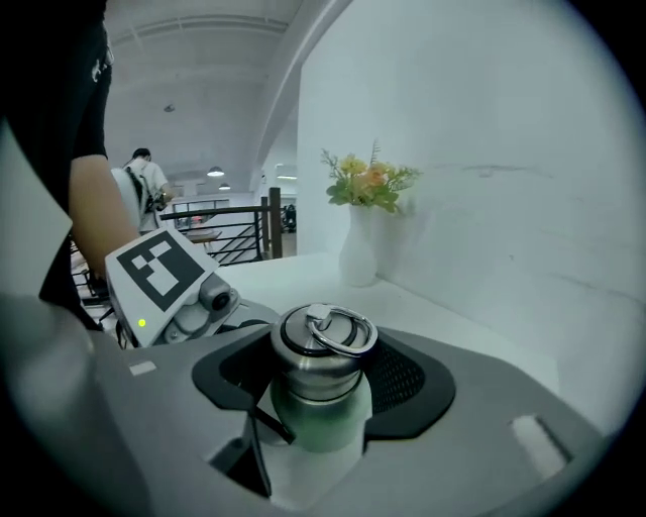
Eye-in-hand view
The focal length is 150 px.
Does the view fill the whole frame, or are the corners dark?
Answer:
The corners are dark, as the wide-angle view is rounded at the edges.
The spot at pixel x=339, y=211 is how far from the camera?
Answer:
583 mm.
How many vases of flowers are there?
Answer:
One
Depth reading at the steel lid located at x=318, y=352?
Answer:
65 mm.
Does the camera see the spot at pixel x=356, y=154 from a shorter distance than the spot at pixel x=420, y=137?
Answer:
No.
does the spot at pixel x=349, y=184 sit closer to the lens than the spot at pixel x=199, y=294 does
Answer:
No.
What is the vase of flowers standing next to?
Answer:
A white wall
